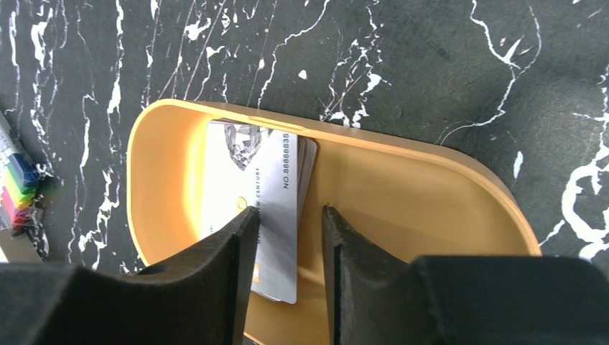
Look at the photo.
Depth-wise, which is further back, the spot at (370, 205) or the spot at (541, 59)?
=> spot at (370, 205)
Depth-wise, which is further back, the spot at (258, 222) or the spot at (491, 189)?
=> spot at (258, 222)
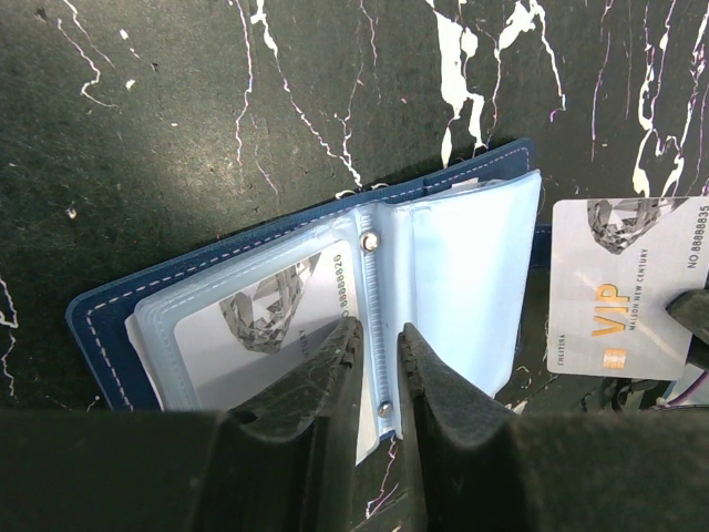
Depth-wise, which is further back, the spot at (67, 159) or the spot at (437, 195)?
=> spot at (437, 195)
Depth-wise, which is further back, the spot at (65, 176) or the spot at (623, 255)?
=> spot at (623, 255)
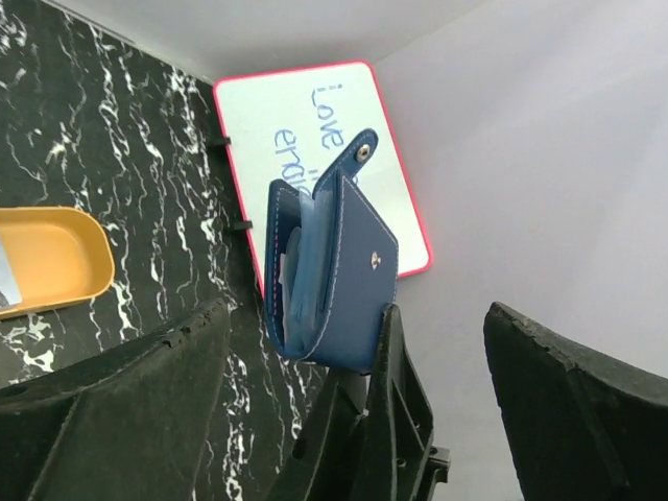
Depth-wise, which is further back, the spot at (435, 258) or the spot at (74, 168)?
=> spot at (435, 258)
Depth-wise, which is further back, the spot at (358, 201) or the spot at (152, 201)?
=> spot at (152, 201)
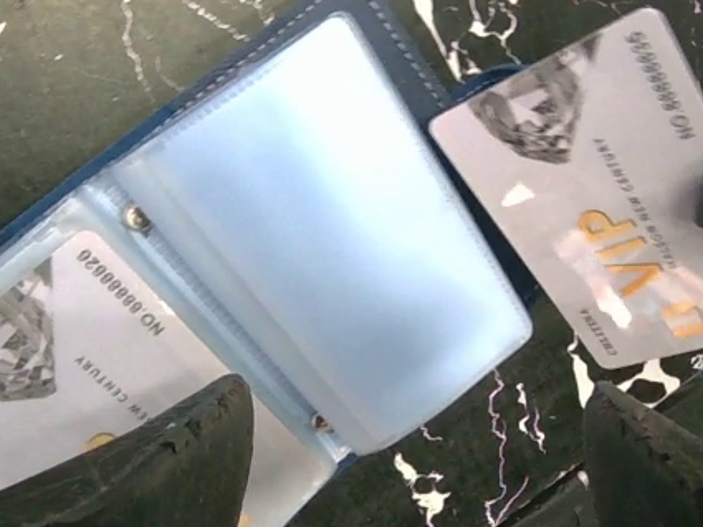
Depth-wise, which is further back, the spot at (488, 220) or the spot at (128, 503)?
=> spot at (488, 220)
